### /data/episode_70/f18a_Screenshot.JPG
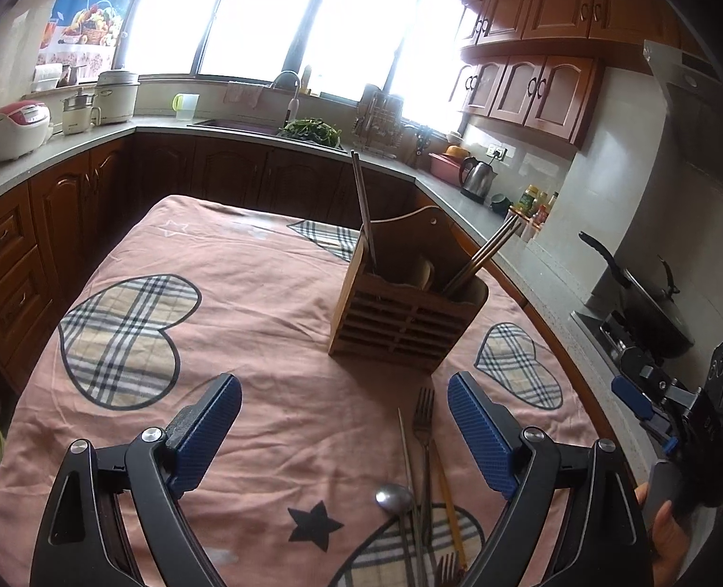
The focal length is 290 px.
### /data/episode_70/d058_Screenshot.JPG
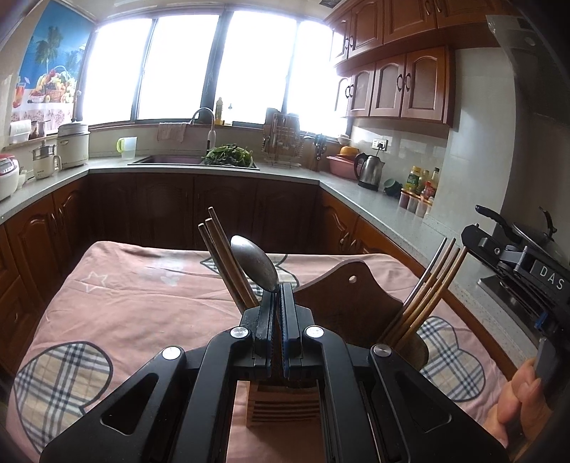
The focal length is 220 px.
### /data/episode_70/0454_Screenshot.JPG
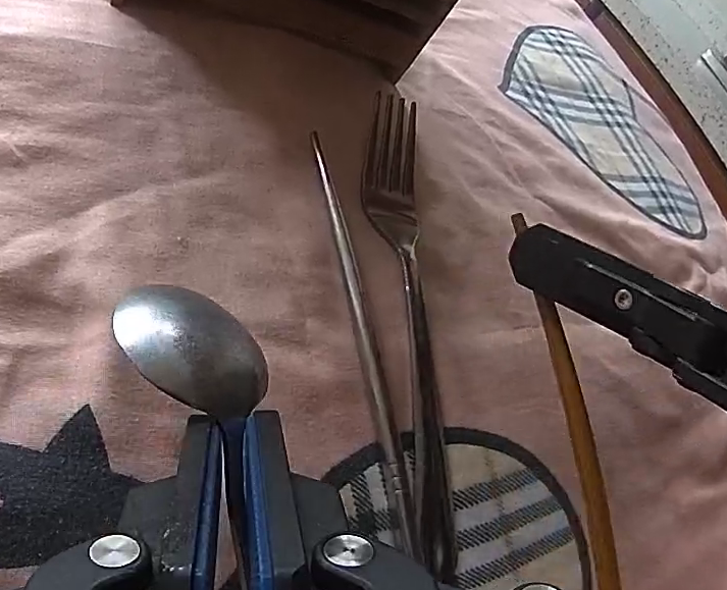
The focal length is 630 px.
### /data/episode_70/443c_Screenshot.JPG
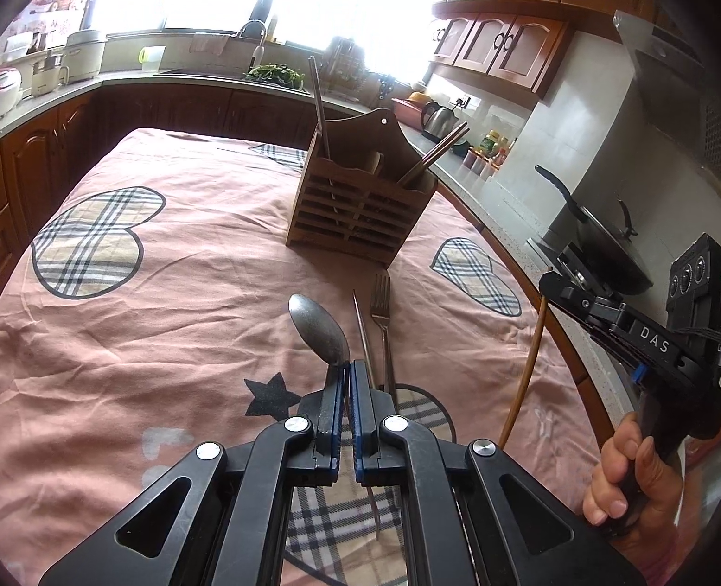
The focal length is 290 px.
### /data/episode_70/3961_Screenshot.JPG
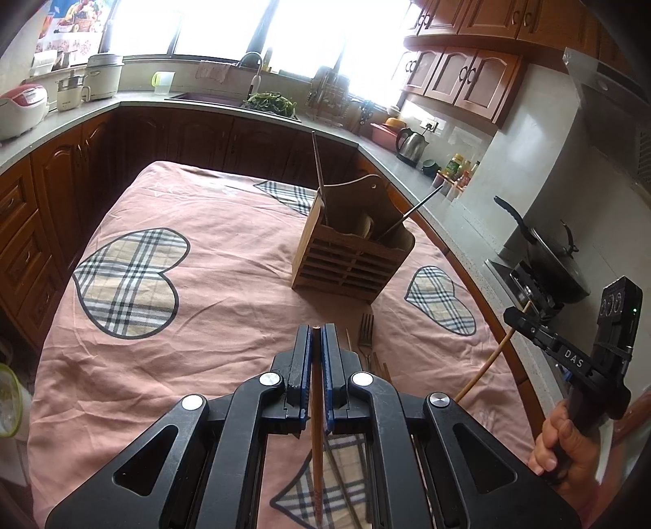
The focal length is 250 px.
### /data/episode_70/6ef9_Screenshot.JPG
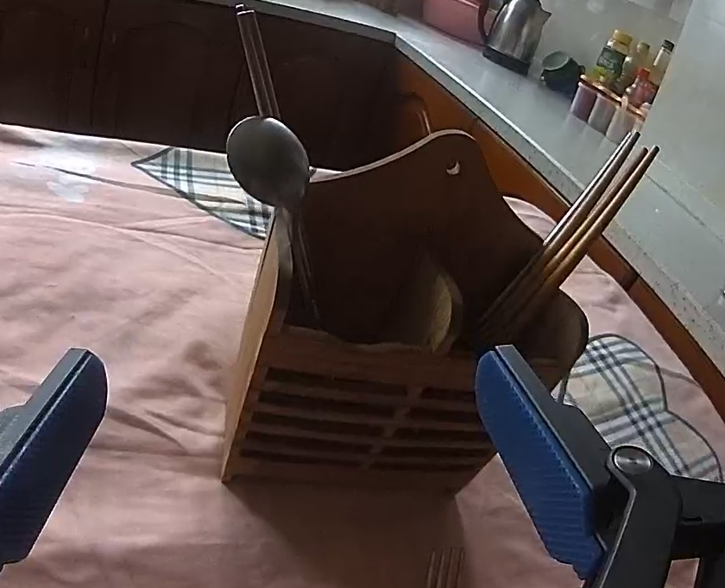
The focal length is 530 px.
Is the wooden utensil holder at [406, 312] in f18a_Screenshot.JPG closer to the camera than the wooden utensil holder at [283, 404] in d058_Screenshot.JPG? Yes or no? no
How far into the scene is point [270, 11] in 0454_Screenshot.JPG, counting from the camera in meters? 0.244 m
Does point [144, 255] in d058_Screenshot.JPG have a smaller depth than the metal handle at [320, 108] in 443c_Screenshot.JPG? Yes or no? no
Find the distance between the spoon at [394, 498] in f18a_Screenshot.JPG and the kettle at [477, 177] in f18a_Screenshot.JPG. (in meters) 1.553 m
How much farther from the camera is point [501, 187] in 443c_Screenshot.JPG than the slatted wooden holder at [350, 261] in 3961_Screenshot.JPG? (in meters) 0.609 m
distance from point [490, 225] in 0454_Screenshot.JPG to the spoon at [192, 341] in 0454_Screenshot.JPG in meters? 0.173 m
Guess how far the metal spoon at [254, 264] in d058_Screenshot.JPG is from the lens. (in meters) 0.106 m
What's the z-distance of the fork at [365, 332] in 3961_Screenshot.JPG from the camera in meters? 0.357 m
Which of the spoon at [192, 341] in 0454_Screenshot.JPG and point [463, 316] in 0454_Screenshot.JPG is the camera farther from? point [463, 316] in 0454_Screenshot.JPG
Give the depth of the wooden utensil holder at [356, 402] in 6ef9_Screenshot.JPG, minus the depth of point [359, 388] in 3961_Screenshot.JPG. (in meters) 0.161 m
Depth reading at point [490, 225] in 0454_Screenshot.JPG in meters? 0.260 m
